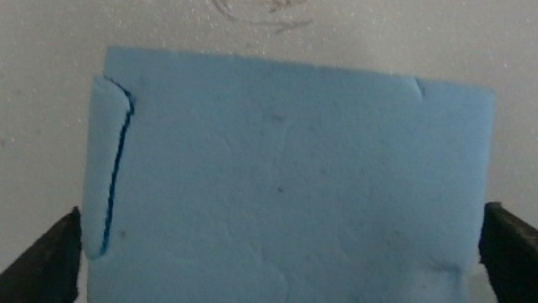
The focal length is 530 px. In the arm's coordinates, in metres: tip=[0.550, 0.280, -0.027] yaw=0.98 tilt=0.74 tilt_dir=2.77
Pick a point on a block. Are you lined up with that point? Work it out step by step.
Block: at (280, 240)
Going straight down, the gripper lands at: (256, 220)
Error right in the image ≈ 0.006 m
Error up in the image ≈ -0.002 m
Image right, in the arm's axes = (cos(yaw), sin(yaw)) = (cos(0.98), sin(0.98)) = (0.557, 0.830)
Image up, in the arm's axes = (-sin(yaw), cos(yaw)) = (-0.830, 0.557)
Move = error right × image right + error up × image up = 0.006 × (0.557, 0.830) + (-0.002) × (-0.830, 0.557) = (0.005, 0.004) m
Goal = tip + move = (0.550, 0.280) + (0.005, 0.004) = (0.555, 0.284) m
Distance to move = √(0.005² + 0.004²) = 0.006 m
Lined up (within 0.02 m)? 0.006 < 0.02, so yes
